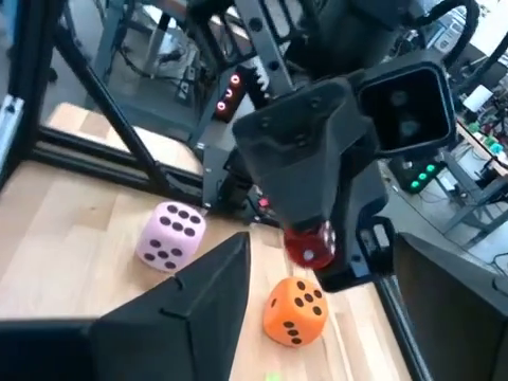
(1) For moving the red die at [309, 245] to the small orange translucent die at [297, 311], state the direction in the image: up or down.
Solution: down
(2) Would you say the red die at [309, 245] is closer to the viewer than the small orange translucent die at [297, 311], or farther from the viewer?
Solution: closer
